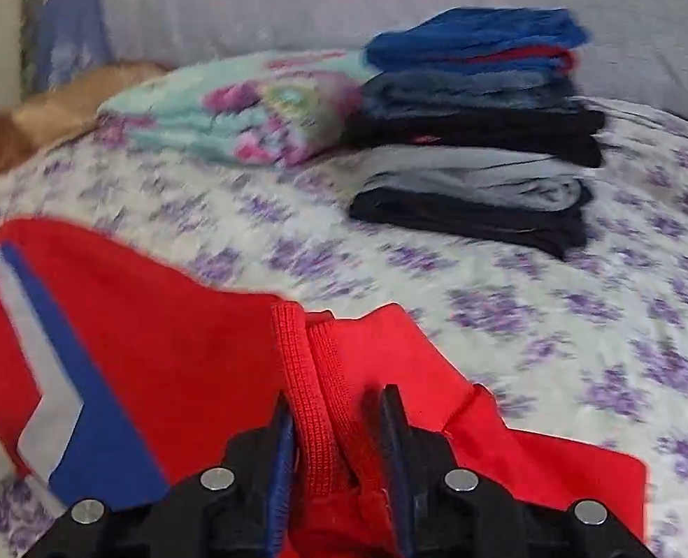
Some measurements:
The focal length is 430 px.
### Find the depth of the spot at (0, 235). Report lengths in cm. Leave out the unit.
27.9

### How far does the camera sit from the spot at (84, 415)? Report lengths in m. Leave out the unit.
0.203

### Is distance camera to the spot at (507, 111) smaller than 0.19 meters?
No.

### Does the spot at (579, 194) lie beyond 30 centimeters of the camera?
Yes.

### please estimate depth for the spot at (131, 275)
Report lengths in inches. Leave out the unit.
10.1

